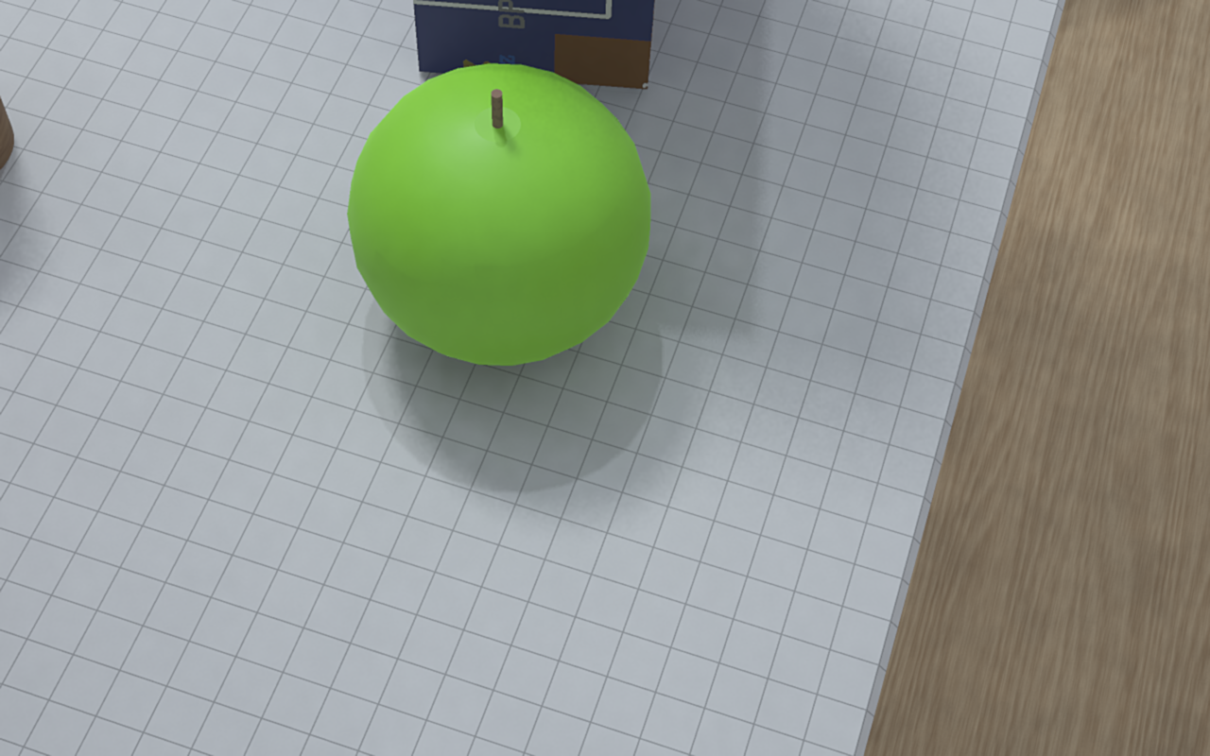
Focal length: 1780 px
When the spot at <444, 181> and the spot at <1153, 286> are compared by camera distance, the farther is the spot at <1153, 286>.
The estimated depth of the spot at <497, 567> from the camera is 40.8 centimeters.
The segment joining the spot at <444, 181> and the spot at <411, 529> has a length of 8.2 centimeters.
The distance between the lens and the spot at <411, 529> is 41.2 centimeters.
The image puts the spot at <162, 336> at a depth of 43.9 centimeters.
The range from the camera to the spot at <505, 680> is 39.3 centimeters.
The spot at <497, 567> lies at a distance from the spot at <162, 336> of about 10.5 centimeters.
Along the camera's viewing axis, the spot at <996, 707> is 116.9 centimeters out.
